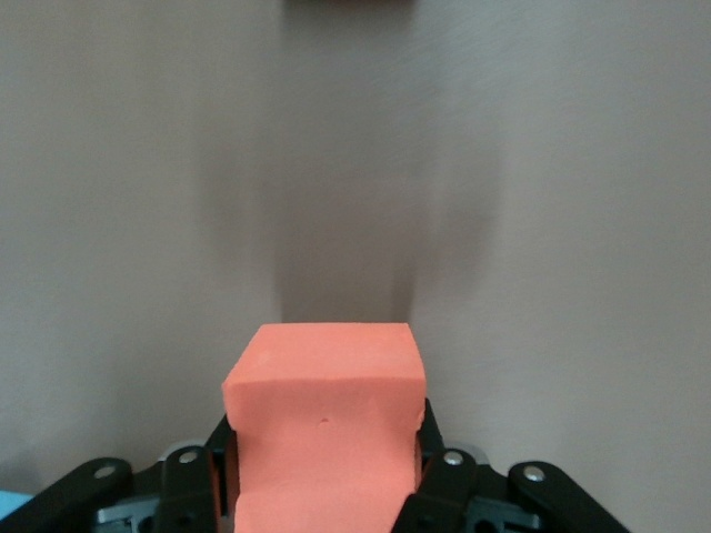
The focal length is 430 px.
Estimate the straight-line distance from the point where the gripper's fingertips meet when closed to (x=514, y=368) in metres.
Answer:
0.10

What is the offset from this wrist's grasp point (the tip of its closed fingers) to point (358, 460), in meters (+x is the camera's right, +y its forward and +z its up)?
(0.010, -0.033, 0.004)

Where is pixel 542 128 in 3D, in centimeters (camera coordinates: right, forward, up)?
(8.4, 19.5, 6.5)

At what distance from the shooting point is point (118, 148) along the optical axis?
22.2cm

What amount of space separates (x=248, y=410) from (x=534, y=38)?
194mm

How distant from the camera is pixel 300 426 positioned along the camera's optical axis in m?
0.13

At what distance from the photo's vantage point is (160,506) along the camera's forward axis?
89 millimetres

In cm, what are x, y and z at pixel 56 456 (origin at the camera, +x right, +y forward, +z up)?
(-18.0, 25.4, -11.1)

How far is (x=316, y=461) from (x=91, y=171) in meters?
0.19

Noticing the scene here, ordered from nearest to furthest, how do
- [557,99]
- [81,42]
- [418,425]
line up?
1. [418,425]
2. [557,99]
3. [81,42]

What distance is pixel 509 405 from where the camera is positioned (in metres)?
0.21

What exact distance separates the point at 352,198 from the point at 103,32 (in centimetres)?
15.1

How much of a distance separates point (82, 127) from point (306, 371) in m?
0.19

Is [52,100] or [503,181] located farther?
[52,100]

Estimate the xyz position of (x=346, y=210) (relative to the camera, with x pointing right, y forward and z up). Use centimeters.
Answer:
(-0.6, 21.1, 3.0)

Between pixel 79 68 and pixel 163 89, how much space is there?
0.05 metres

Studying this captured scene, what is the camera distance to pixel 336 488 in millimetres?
133

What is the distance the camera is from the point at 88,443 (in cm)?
25.0

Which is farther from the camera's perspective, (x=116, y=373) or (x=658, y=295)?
(x=116, y=373)

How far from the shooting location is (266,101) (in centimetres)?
20.9

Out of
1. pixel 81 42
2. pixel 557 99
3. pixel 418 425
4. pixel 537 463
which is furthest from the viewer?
pixel 81 42

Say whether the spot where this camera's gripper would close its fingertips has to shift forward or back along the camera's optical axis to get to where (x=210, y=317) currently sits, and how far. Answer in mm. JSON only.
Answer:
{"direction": "forward", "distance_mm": 65}

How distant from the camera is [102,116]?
0.22 meters

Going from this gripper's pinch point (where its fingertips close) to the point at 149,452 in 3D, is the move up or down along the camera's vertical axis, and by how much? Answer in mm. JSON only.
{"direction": "down", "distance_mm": 42}

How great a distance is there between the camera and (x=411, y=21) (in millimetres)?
196

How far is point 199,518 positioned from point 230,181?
165mm

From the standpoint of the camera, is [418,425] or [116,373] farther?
[116,373]
